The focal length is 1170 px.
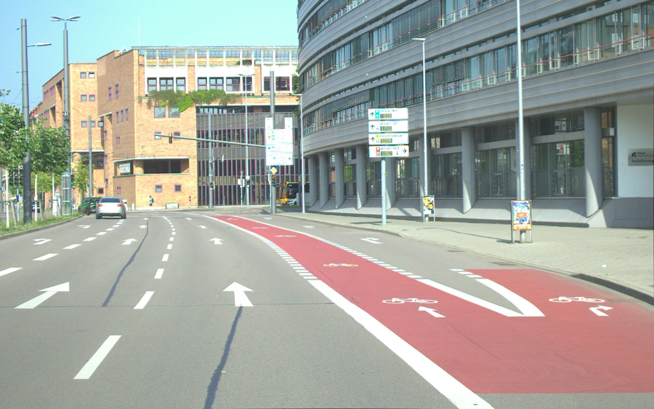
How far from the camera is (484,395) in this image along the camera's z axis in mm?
9012

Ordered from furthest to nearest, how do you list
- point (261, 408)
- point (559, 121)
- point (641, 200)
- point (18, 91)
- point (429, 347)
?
1. point (18, 91)
2. point (559, 121)
3. point (641, 200)
4. point (429, 347)
5. point (261, 408)

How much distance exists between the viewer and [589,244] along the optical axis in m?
31.5

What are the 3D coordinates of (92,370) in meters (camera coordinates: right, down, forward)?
(-2.01, 1.46, 10.10)

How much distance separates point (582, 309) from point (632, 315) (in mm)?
896

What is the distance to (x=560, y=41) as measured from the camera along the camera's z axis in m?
43.7

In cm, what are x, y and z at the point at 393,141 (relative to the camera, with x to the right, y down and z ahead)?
(312, -266, 5319)

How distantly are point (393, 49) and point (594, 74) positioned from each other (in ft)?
79.1

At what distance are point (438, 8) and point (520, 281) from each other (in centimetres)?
3683

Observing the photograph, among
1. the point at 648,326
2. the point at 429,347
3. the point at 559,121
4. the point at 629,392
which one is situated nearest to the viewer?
the point at 629,392

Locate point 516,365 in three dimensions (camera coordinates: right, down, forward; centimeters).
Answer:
(175, 150, 1068)

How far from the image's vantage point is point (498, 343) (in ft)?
39.8

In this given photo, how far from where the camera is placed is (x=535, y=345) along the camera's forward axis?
12021 millimetres

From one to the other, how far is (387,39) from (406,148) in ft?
43.7

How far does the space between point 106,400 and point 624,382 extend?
13.8 feet

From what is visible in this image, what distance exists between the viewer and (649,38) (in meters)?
37.0

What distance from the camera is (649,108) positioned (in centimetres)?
4108

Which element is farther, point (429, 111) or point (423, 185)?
point (423, 185)

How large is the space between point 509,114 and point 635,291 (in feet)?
99.7

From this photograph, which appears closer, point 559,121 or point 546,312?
point 546,312

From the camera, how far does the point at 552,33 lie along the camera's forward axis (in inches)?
1750

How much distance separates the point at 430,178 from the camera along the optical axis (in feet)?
194

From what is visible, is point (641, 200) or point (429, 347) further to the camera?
point (641, 200)
